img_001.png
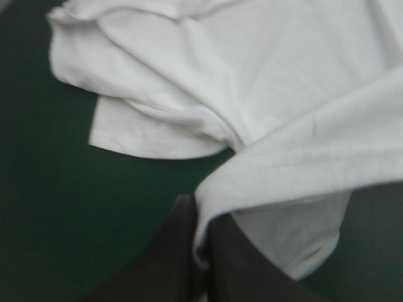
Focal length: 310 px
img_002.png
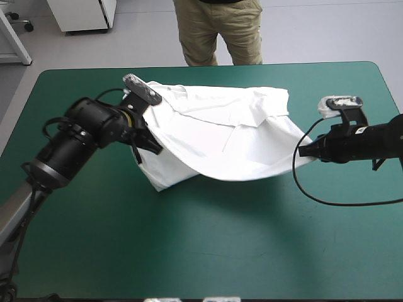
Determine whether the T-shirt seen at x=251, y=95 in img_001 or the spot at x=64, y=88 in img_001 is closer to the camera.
The T-shirt seen at x=251, y=95 in img_001.
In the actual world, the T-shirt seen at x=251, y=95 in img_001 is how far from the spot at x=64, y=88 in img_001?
9.6 inches.
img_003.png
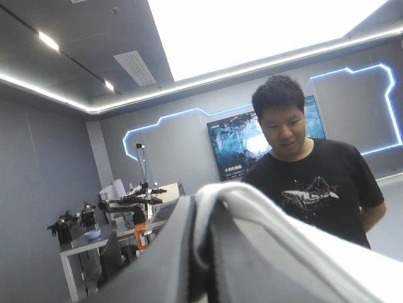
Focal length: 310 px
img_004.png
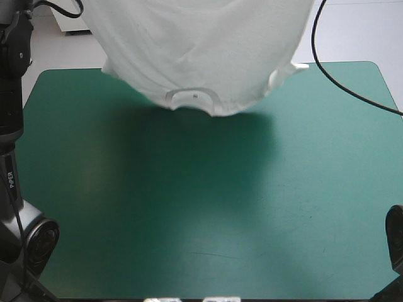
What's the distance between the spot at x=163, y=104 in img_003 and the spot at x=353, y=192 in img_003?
204.6 inches.
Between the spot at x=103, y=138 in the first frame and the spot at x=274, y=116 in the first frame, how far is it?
8.0 inches.
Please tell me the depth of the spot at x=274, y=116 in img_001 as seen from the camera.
12.4 inches.
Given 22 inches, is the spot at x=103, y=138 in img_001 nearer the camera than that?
Yep.
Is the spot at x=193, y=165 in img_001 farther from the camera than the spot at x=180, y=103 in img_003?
Nope.
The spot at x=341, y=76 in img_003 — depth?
215.7 inches.
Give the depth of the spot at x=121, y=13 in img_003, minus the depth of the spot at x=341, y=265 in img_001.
98.5 inches.
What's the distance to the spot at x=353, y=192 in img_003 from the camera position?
36.1 inches.
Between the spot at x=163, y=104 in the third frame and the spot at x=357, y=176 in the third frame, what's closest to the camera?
The spot at x=357, y=176 in the third frame.
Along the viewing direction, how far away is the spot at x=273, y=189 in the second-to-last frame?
38.5 inches.
